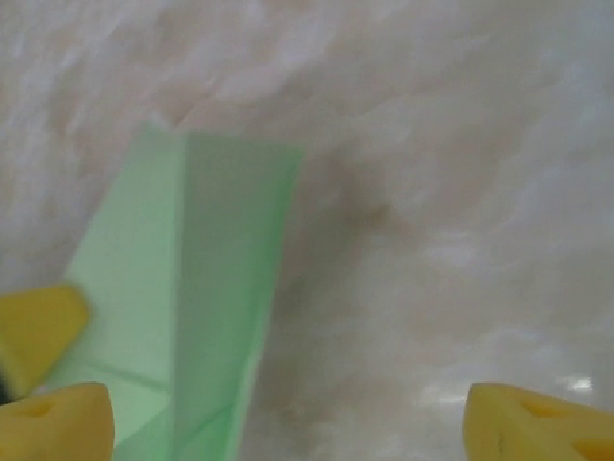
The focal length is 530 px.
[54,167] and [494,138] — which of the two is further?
[54,167]

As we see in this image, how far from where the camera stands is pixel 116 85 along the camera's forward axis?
329 millimetres

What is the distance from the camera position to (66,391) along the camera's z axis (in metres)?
0.085

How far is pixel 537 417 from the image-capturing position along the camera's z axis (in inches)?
3.07

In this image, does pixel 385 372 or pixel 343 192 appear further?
pixel 343 192

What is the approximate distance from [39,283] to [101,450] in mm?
283

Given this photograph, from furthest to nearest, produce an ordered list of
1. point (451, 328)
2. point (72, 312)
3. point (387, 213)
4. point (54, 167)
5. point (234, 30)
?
point (54, 167) > point (234, 30) > point (387, 213) > point (451, 328) > point (72, 312)

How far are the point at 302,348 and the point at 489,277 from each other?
0.262ft

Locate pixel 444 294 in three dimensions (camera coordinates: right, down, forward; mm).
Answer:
(49, 23, 193)

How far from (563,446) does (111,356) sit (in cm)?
14.1

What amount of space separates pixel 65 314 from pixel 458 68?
16.7cm

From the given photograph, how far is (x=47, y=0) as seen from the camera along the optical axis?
401 millimetres

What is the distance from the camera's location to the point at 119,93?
0.326 meters

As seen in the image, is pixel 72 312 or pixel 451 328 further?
pixel 451 328

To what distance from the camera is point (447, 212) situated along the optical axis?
198 millimetres

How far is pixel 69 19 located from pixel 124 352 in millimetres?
305

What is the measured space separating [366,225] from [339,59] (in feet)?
0.260

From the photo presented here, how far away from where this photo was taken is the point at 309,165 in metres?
0.236

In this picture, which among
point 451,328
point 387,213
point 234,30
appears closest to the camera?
point 451,328

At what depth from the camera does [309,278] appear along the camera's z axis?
0.738 feet

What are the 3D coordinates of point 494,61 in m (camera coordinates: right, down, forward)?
(0.070, -0.064, 0.198)

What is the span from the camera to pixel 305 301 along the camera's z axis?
0.224m

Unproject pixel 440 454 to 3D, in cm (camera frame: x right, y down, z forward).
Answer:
(4.5, 7.6, 18.3)
